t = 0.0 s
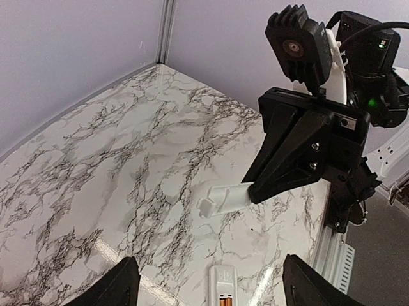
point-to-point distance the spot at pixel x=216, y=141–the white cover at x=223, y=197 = 42.8 cm.
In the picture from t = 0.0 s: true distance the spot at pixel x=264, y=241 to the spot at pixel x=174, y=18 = 76.0 cm.
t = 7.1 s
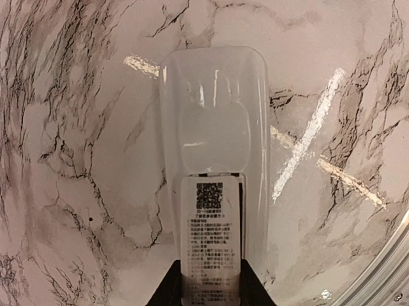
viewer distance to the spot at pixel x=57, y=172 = 12.2 cm.
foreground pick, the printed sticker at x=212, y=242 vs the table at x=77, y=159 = The printed sticker.
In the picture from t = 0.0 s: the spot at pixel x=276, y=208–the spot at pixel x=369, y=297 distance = 34.3 cm.
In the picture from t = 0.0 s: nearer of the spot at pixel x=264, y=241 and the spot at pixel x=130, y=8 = The spot at pixel x=264, y=241.
